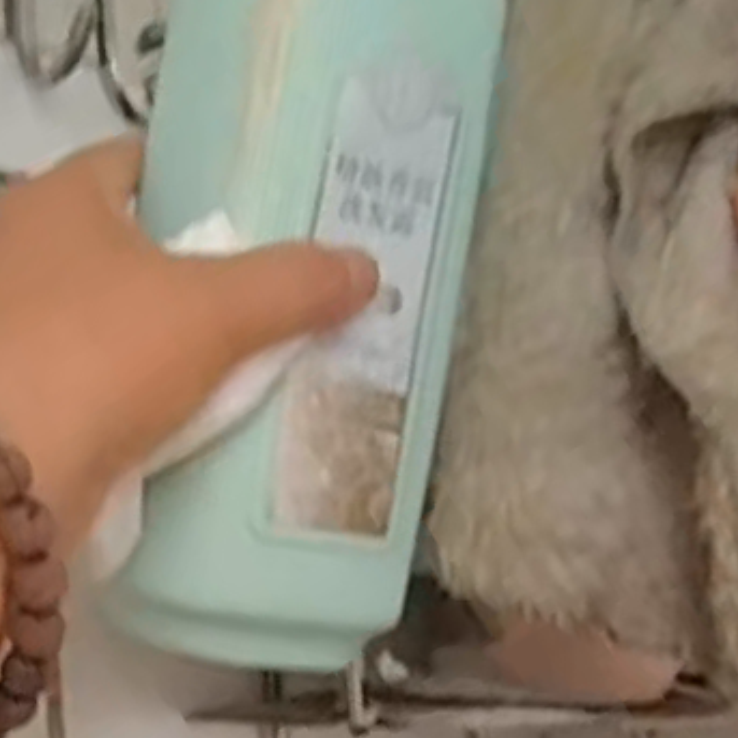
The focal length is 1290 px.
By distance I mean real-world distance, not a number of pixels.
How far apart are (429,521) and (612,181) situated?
9.7 centimetres

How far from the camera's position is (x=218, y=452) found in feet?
0.989

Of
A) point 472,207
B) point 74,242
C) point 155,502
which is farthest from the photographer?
point 472,207

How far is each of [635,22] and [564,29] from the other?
1.9cm

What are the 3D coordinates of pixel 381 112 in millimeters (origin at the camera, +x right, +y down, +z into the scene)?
(3, -61, 316)

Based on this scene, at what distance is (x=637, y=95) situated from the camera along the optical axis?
0.300m

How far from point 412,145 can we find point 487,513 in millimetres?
92

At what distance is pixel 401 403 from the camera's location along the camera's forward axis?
1.057ft

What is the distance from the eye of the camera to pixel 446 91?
32.6cm

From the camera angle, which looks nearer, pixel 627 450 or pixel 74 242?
pixel 74 242

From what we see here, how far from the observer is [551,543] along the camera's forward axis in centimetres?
32.1

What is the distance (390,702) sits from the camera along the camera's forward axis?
374mm

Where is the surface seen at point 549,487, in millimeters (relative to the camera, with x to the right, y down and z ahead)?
(44, 29, 320)

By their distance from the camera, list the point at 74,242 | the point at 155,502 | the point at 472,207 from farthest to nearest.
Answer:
1. the point at 472,207
2. the point at 155,502
3. the point at 74,242

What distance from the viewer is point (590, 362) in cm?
31.9

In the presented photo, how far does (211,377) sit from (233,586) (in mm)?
60

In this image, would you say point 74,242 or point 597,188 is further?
point 597,188

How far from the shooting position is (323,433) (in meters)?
0.310

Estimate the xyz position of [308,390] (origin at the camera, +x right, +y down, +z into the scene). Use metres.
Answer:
(-0.015, 0.005, 0.309)

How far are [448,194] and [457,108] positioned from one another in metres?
0.021

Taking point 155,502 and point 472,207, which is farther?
point 472,207

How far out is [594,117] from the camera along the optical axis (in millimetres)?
309

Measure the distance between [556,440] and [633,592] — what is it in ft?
0.140
